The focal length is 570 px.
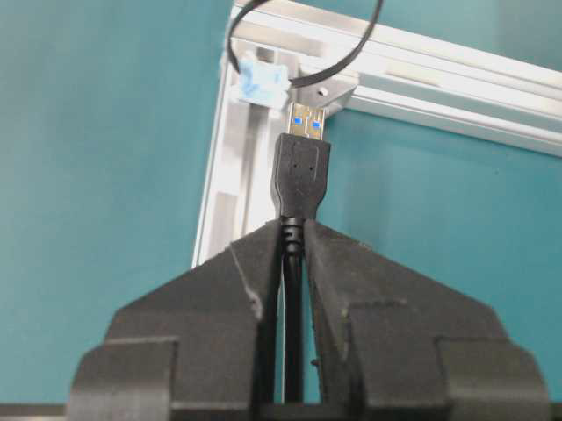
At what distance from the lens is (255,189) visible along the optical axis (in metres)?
0.210

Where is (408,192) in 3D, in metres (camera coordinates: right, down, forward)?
(0.060, -0.012, 0.260)

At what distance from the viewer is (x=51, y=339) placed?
194 millimetres

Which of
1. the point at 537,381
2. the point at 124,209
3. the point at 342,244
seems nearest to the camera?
the point at 537,381

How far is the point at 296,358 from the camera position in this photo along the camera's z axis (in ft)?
0.489

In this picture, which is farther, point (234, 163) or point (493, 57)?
point (493, 57)

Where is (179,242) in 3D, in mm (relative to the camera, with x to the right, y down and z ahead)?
(-38, 9, 221)

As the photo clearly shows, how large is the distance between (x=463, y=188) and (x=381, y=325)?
0.684 feet

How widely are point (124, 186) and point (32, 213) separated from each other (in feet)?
0.115

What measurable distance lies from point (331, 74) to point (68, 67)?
0.110 m

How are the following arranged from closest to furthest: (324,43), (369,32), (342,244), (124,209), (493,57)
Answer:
(342,244) → (369,32) → (124,209) → (324,43) → (493,57)

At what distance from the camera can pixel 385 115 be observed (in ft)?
0.885

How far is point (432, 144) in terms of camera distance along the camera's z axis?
0.275m

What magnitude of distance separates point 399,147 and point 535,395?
0.692 ft

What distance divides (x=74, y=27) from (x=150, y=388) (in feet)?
0.719

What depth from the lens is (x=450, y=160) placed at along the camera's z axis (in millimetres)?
274

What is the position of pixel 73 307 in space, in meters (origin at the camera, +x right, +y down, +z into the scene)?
(-0.072, 0.031, 0.201)

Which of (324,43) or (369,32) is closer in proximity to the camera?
(369,32)

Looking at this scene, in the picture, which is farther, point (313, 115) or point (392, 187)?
point (392, 187)

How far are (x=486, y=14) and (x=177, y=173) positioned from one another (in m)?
0.209

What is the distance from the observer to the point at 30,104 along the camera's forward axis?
22.6cm

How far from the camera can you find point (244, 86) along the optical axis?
0.217 meters

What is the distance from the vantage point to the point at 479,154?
0.920 feet
